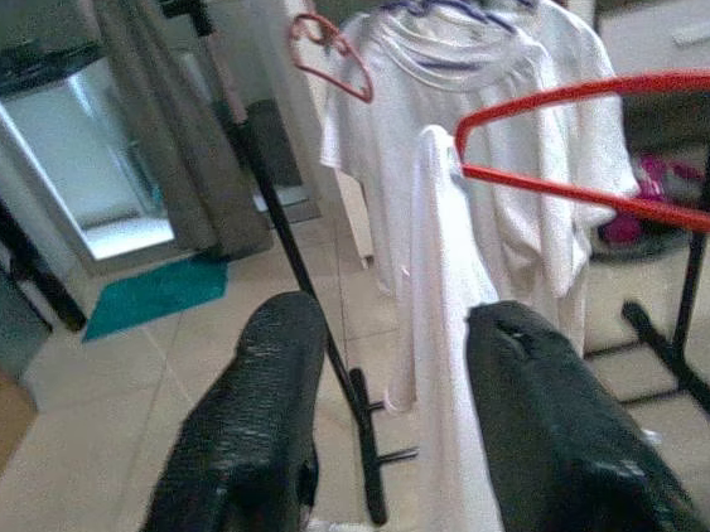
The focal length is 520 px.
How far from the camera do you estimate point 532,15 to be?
60.2 cm

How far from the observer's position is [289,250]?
0.811m

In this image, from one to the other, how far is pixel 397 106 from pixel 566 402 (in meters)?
0.708

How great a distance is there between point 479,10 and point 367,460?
2.691ft

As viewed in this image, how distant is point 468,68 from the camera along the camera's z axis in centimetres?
65.2

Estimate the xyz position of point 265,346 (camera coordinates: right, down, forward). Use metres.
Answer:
(-0.013, 0.012, 0.075)

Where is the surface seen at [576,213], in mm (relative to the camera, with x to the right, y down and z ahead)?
(297, -69, 682)

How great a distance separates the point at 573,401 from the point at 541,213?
66.1 cm

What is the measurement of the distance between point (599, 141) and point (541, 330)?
63.9 cm

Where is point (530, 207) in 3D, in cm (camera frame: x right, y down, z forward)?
(24.0, -7.9, 69.9)

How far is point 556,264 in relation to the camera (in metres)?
0.697

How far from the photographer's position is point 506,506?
0.240 feet

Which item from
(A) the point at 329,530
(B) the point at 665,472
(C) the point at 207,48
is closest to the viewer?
(B) the point at 665,472

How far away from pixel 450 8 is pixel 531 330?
0.665 meters

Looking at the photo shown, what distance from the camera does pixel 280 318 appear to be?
0.279 feet

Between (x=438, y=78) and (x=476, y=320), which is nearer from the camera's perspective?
(x=476, y=320)

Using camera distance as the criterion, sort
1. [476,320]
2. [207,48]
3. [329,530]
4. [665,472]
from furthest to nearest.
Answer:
[329,530]
[207,48]
[476,320]
[665,472]

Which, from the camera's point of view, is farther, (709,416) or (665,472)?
(709,416)

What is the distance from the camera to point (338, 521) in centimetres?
95.5

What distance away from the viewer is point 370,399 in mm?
1182

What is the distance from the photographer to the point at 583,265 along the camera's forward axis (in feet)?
2.509

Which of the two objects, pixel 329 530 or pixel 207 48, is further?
pixel 329 530

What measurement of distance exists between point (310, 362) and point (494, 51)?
633 millimetres
